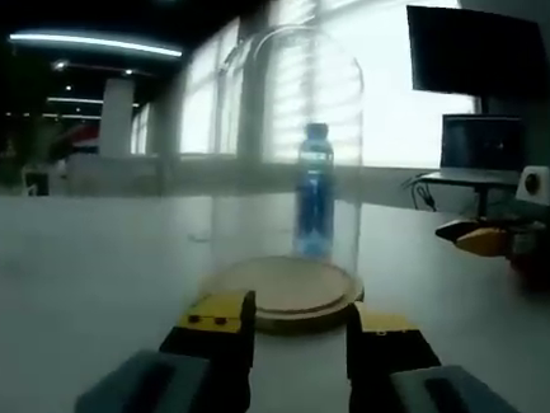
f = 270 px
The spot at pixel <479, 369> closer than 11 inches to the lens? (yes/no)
Yes
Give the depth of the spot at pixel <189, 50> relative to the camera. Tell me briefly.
160 inches from the camera.
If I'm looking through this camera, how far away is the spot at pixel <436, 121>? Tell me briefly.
About 47 inches from the camera.
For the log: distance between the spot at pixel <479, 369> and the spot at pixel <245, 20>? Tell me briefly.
It's about 145 inches.
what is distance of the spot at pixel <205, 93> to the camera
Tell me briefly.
Its depth is about 147 inches.
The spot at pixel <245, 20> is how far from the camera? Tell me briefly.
Around 111 inches.
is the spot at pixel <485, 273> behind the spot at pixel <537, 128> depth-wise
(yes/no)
No
